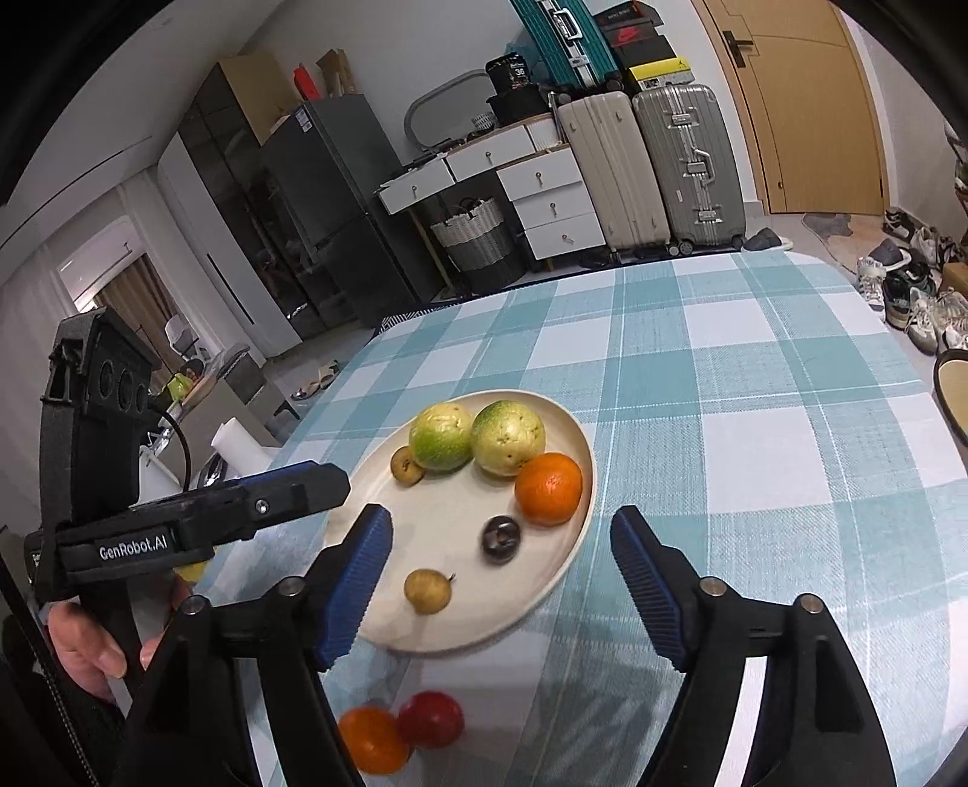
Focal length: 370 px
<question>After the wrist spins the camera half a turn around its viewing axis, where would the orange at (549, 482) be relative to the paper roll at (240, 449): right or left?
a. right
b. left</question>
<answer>b</answer>
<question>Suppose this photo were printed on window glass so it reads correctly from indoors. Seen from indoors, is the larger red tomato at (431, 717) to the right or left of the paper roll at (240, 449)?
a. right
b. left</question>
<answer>a</answer>
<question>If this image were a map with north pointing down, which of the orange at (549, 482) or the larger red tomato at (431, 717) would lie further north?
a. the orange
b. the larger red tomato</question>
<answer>b</answer>
